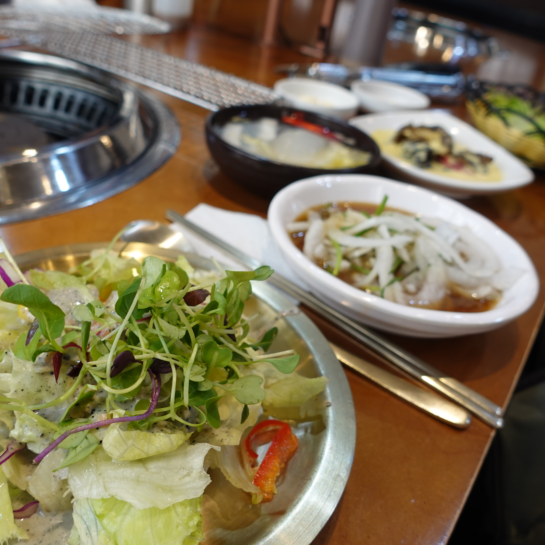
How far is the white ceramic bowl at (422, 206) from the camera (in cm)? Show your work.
Opposite edges: (267, 213), (533, 302)
Physical span across the line of sight ~ 16.2 cm
Span in pixels = sqrt((533 - 267)**2 + (302 - 213)**2) = 280 px
Focal length ~ 610 px
Depth = focal length * physical span / span in pixels = 610 * 16.2 / 280 = 35.3 cm
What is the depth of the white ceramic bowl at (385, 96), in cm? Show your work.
Opposite edges: (356, 96), (424, 94)
Physical span across the line of sight ~ 6.6 cm
Span in pixels = sqrt((424 - 356)**2 + (96 - 94)**2) = 68 px
Depth = focal length * physical span / span in pixels = 610 * 6.6 / 68 = 59.2 cm
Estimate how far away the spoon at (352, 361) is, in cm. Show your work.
Opposite edges: (123, 227), (471, 418)
Physical span across the line of sight ~ 20.8 cm
Span in pixels = sqrt((471 - 123)**2 + (418 - 227)**2) = 397 px
Depth = focal length * physical span / span in pixels = 610 * 20.8 / 397 = 32.0 cm
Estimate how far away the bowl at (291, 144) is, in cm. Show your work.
Opposite edges: (209, 150), (380, 150)
Physical span across the line of sight ~ 12.4 cm
Span in pixels = 380 - 209 = 171 px
Depth = focal length * physical span / span in pixels = 610 * 12.4 / 171 = 44.2 cm
